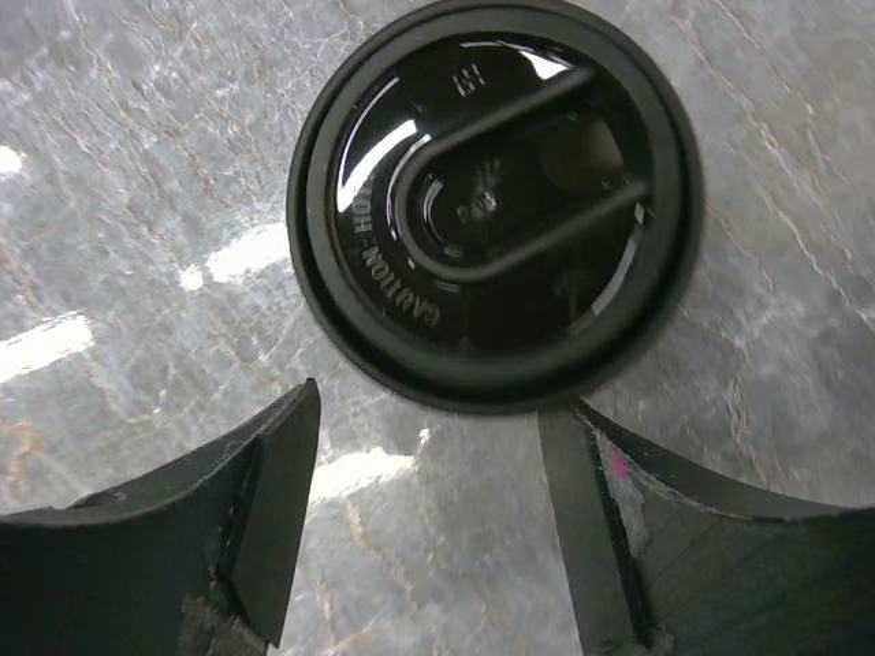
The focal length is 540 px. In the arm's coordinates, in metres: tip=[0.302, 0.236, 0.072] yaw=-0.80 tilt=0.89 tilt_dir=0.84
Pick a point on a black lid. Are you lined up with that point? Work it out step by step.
Black lid: pixel (496, 178)
Where the gripper would land if it went straight down: (444, 385)
Offset right in the picture: about 0.019 m
Offset up in the picture: about 0.050 m
Picture right, in the arm's axes = (cos(yaw), sin(yaw)) = (cos(-0.80), sin(-0.80)) = (0.697, -0.717)
Picture up, in the arm's axes = (-sin(yaw), cos(yaw)) = (0.717, 0.697)
Move = offset right * picture right + offset up * picture up = 0.019 * (0.697, -0.717) + 0.050 * (0.717, 0.697) = (0.049, 0.021) m
Target = tip + move = (0.302, 0.236) + (0.049, 0.021) = (0.351, 0.257) m
Length of the move = sqrt(0.049^2 + 0.021^2) = 0.053 m
Lined up (within 0.02 m)? 0.053 >= 0.02, so no
